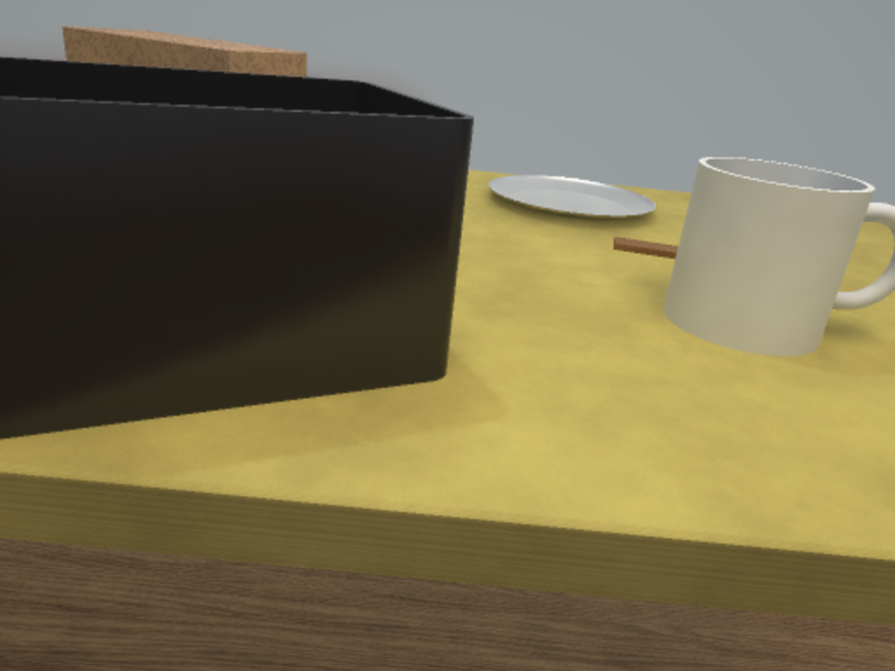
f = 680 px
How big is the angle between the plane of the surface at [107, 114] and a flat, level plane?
Roughly 90°.
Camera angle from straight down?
Roughly 66°.
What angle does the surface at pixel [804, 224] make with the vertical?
Roughly 0°.
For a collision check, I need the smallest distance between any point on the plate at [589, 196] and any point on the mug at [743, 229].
Roughly 14.7 centimeters.
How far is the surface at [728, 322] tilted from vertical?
Roughly 0°.
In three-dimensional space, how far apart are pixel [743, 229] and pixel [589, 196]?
Roughly 33.0 centimeters.
